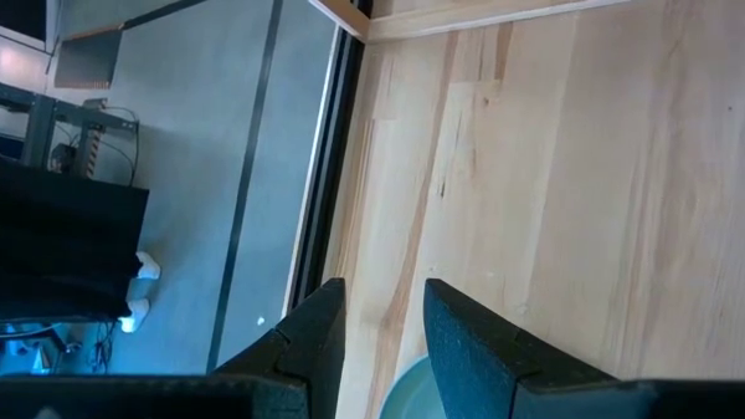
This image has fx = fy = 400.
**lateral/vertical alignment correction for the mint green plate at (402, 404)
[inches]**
1 inch to the right, 7 inches down

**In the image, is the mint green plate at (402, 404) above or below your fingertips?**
below

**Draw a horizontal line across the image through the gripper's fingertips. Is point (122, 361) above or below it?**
below

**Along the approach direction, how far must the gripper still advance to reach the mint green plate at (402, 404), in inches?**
6 inches

